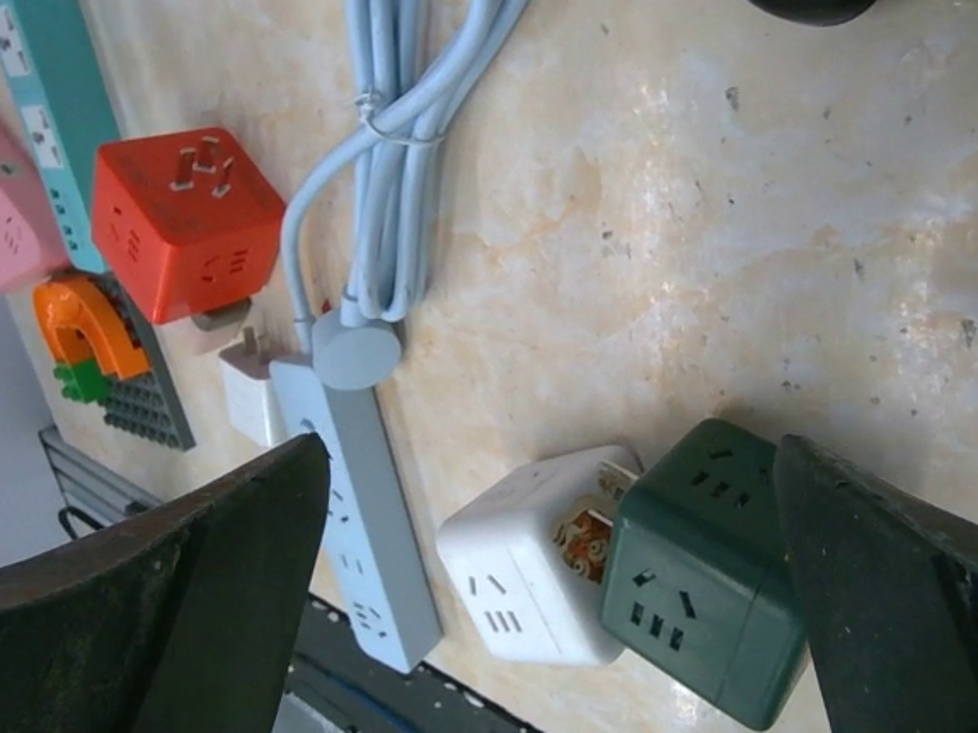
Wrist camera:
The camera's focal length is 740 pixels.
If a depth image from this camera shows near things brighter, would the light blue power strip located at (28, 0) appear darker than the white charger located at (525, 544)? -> yes
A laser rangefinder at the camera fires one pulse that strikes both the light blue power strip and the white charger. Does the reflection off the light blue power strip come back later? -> yes
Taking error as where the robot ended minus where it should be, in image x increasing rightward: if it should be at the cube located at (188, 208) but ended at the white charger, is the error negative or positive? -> positive
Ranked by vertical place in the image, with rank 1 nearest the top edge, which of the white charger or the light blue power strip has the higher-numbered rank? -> the white charger
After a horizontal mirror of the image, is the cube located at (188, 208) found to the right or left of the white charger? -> right
